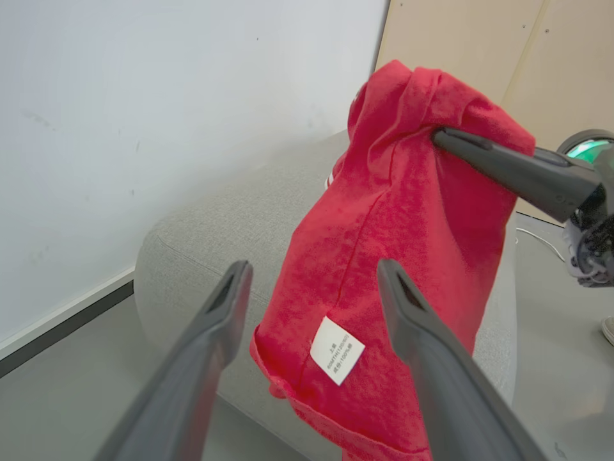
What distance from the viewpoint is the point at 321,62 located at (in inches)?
45.16

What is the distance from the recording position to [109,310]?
71.6cm

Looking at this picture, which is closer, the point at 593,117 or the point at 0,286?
the point at 0,286

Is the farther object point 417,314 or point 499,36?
point 499,36

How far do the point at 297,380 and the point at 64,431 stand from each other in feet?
1.90

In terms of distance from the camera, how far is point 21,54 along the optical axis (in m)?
0.43

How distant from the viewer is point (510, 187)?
17.1 cm

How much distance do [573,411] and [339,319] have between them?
0.88 m

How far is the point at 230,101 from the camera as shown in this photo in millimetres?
828

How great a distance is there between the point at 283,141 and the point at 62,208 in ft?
2.39

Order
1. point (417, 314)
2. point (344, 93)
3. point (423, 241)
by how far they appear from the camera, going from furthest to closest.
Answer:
point (344, 93)
point (423, 241)
point (417, 314)

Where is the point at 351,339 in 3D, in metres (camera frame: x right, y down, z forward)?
(0.024, 0.059, 0.165)

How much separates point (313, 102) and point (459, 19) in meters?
0.72

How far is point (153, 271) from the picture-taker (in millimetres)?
454

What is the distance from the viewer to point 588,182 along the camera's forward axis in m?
0.16

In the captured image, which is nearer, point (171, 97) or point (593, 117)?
point (171, 97)

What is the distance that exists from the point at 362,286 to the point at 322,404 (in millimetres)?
69

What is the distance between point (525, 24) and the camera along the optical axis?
119.3 cm

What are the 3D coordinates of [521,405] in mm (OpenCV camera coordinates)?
(498, 405, 683)

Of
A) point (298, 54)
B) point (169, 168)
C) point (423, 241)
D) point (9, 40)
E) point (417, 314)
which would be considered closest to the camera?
point (417, 314)

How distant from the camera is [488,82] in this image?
133.8 cm

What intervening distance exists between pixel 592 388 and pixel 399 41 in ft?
4.75

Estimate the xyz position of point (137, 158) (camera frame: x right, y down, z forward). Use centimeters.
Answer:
(-35.3, -15.1, 65.4)
